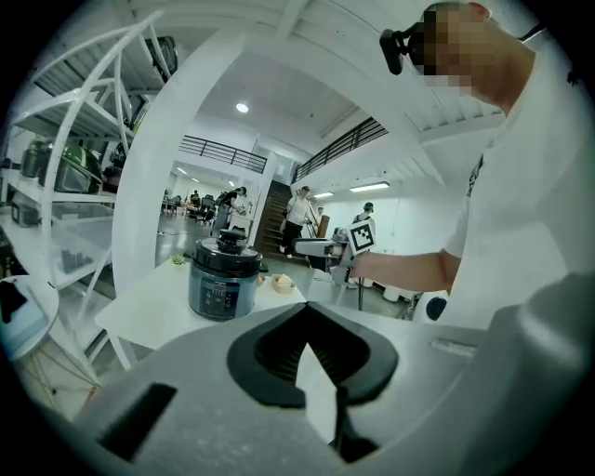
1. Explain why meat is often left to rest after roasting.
Resting lets the juices settle back into the meat, so less runs out when it is cut.
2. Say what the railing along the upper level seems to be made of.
Dark painted metal
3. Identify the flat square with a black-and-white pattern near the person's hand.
It is a printed visual marker, like those used for camera tracking.
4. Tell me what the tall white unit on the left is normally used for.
It is normally used for storing things on its shelves.
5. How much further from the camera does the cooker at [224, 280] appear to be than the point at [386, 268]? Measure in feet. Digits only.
0.2
